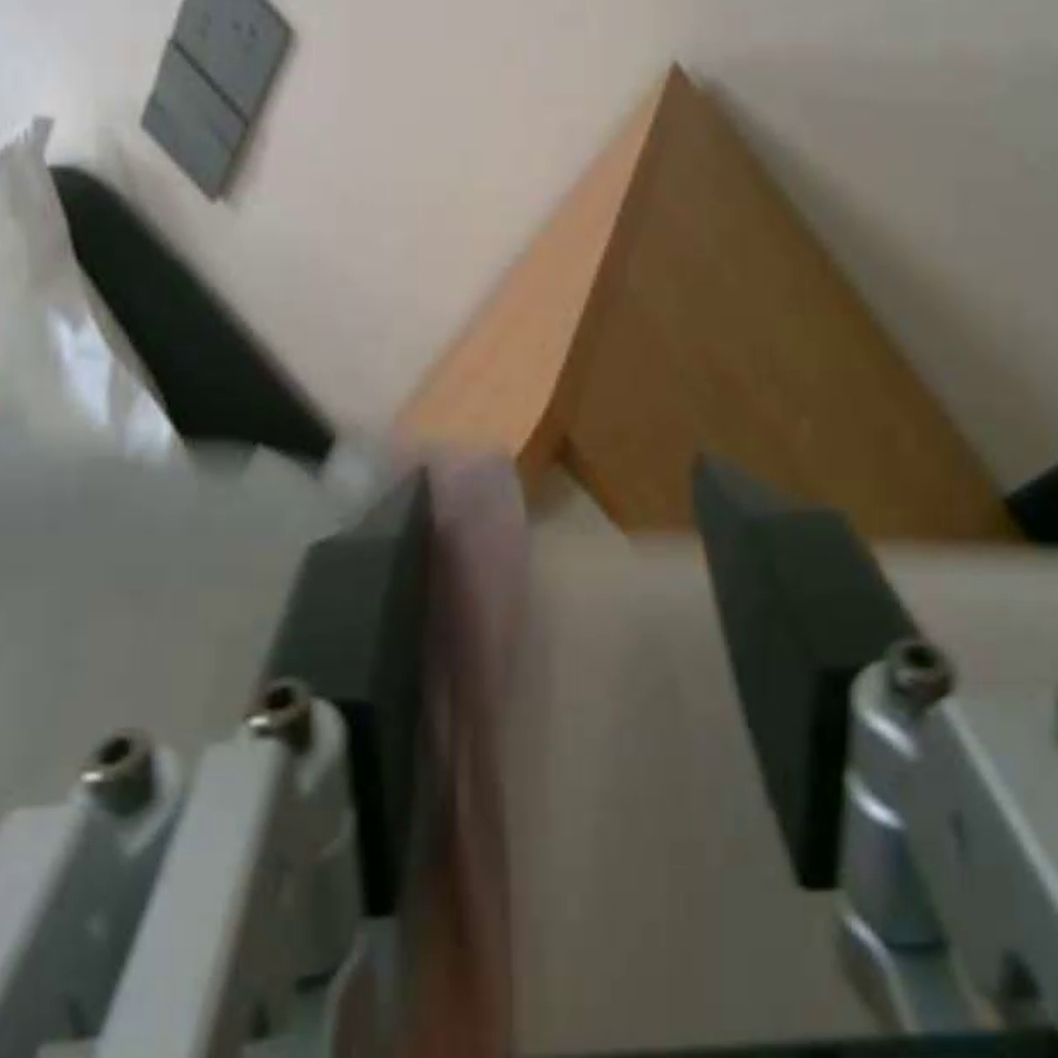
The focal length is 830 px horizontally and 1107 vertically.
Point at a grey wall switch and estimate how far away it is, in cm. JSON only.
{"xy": [227, 45], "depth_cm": 70.5}
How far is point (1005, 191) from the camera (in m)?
0.58
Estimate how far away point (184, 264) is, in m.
0.84
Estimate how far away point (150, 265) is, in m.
0.82
